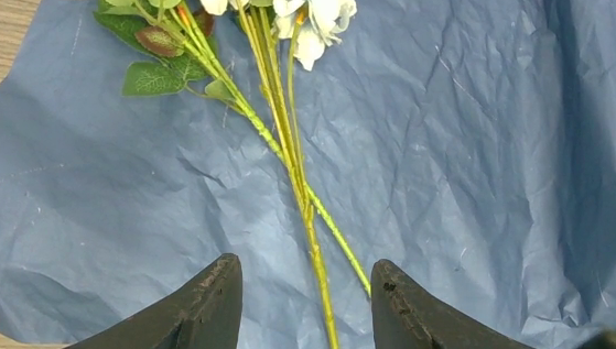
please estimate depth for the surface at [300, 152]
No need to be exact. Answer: Somewhere near 32 cm.
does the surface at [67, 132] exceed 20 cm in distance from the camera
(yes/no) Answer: yes
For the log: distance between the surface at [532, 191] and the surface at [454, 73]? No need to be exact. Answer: roughly 12 cm
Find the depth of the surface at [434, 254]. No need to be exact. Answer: It's roughly 36 cm from the lens.
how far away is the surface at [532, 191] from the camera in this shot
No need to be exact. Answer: Approximately 39 cm.
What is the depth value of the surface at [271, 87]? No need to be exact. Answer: Roughly 32 cm.
